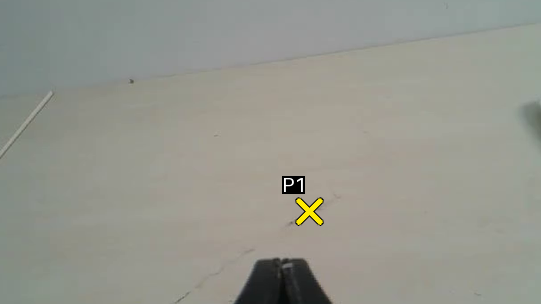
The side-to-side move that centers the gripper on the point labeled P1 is 0.028 meters to the right.
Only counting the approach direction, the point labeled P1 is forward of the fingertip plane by 0.250 meters.
